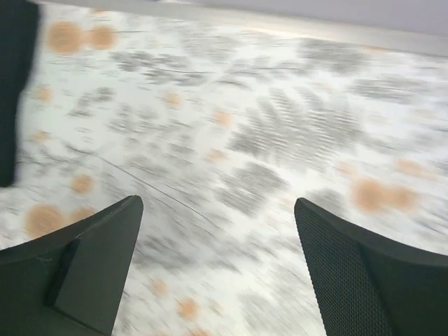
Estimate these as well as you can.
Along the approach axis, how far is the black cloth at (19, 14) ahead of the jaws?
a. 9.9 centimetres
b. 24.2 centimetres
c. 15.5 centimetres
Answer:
b
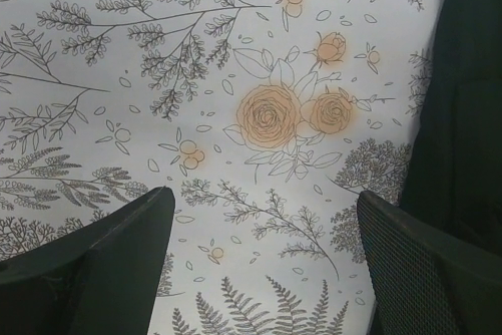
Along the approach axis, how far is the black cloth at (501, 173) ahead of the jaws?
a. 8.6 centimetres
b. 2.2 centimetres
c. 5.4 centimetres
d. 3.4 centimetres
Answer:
a
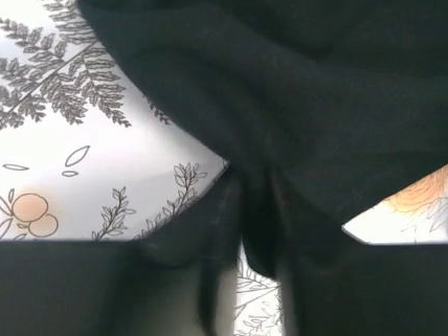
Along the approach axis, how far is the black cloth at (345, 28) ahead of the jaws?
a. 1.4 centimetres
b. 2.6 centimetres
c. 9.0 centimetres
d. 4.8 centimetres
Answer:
d
